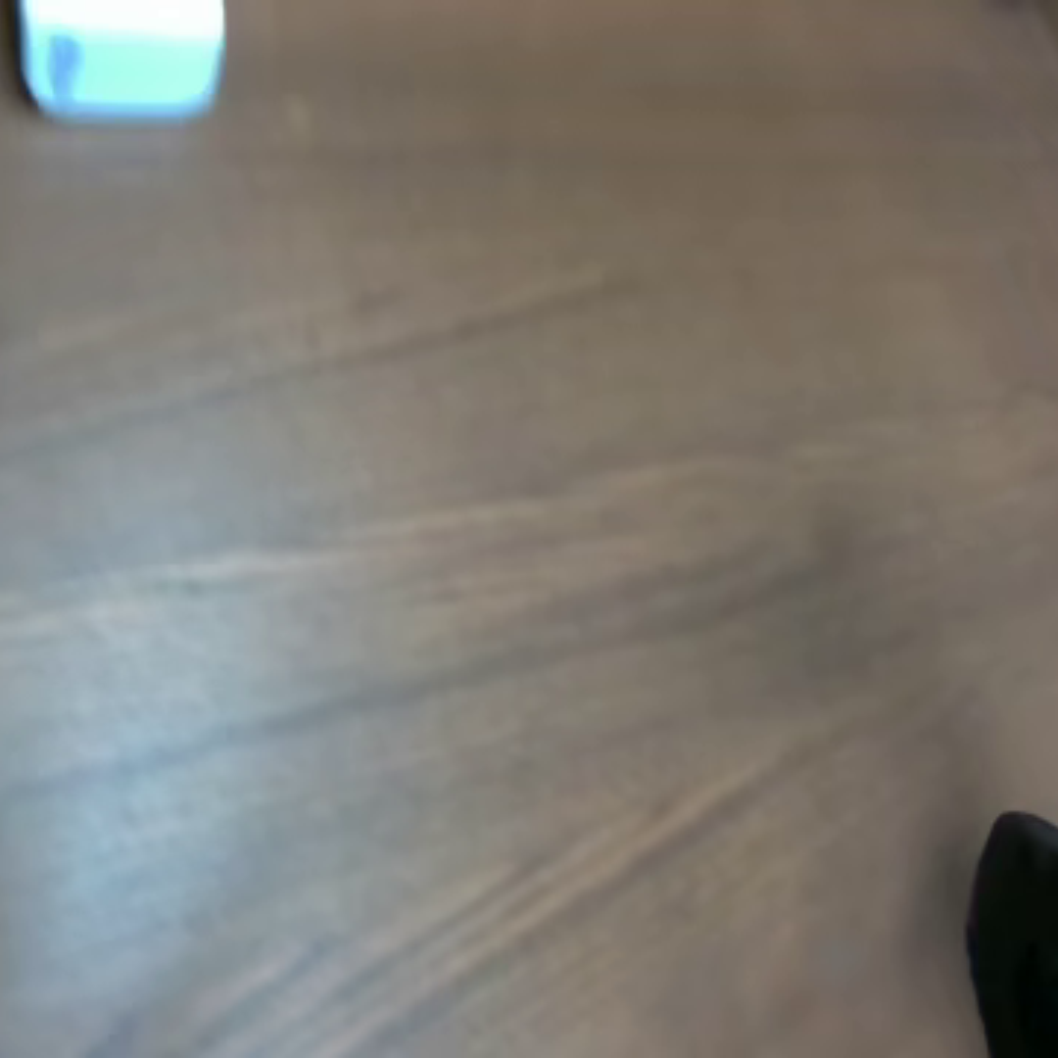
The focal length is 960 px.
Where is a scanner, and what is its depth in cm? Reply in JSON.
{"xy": [124, 54], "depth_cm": 43.4}
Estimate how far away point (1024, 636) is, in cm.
59.3
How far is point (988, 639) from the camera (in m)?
0.58
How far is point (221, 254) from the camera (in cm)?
46.4
